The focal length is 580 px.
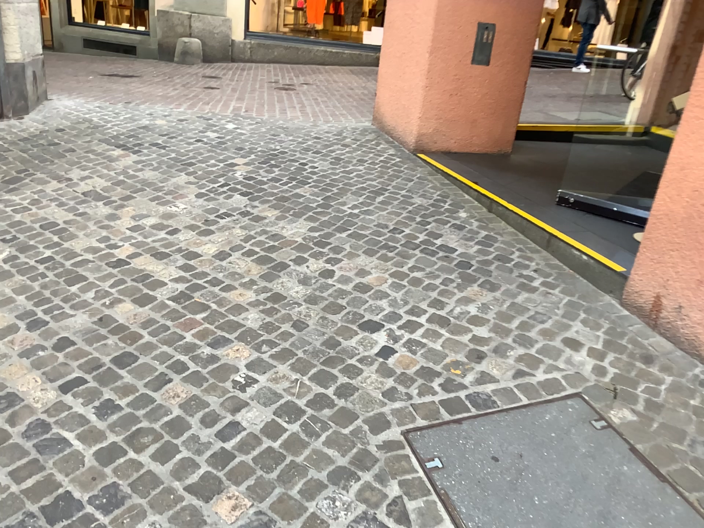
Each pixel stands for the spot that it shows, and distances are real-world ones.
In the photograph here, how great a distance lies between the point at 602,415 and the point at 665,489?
332 mm

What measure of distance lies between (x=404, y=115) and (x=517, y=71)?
95 centimetres

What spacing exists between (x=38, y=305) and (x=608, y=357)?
2.43 metres

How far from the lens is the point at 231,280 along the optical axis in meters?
2.81

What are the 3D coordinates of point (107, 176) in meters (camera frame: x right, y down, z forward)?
(-1.63, -0.60, 3.98)

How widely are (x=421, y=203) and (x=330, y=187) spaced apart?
0.64 m

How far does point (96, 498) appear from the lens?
1.67 meters

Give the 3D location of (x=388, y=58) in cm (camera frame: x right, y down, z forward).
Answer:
(35, -175, 493)

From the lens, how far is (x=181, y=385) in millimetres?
2117

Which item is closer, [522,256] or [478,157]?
[522,256]

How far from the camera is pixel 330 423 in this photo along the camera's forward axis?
6.48ft

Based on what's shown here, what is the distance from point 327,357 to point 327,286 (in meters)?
0.57

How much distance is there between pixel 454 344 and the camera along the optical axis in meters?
2.42

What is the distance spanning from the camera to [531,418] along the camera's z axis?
6.70 feet

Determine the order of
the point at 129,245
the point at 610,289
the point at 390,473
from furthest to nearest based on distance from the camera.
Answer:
the point at 129,245, the point at 610,289, the point at 390,473

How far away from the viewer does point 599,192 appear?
12.8 ft

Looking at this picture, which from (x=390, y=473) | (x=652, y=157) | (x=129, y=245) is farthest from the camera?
(x=652, y=157)

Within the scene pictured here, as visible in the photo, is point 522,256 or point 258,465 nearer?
point 258,465

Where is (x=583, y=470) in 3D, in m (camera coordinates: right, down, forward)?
(0.74, 0.65, 1.83)

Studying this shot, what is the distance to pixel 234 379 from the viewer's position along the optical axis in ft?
7.08

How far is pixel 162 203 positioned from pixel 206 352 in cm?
159

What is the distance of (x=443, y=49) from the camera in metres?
4.48

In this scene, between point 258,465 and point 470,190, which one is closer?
point 258,465
